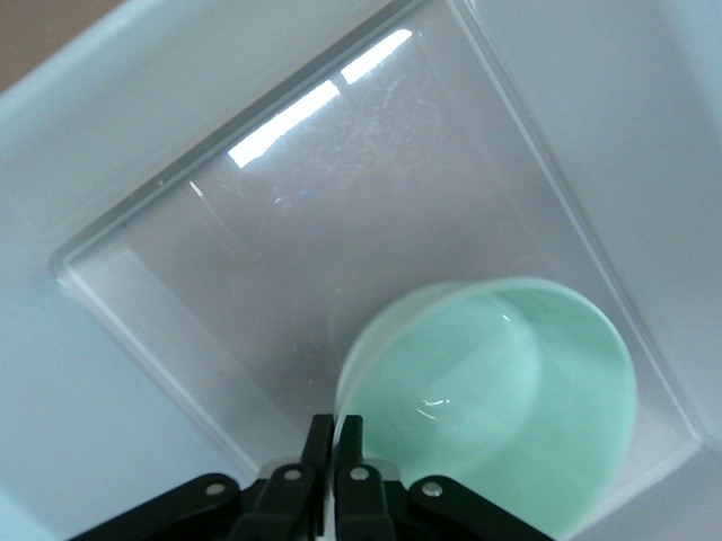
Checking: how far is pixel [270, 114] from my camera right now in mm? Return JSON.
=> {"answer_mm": 187}
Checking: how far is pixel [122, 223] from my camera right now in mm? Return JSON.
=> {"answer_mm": 191}
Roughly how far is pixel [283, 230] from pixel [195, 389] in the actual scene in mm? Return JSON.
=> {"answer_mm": 90}
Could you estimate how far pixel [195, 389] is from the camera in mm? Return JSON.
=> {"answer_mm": 212}
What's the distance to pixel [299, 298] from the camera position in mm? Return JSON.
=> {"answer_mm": 208}
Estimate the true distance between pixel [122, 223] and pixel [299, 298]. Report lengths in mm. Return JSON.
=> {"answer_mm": 84}
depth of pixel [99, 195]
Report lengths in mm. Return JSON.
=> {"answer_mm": 185}
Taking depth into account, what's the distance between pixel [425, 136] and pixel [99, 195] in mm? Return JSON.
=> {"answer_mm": 144}
